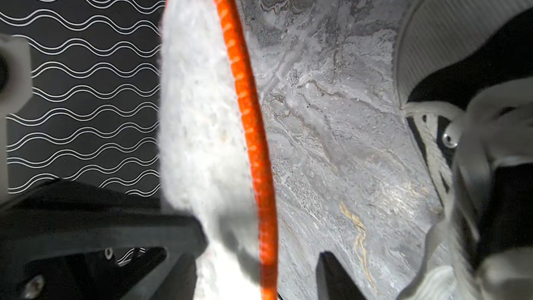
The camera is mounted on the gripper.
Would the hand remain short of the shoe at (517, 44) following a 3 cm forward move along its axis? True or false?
true
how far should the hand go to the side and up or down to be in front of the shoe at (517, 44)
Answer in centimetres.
right: 10.8 cm, up: 6.6 cm
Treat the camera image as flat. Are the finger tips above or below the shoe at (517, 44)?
below
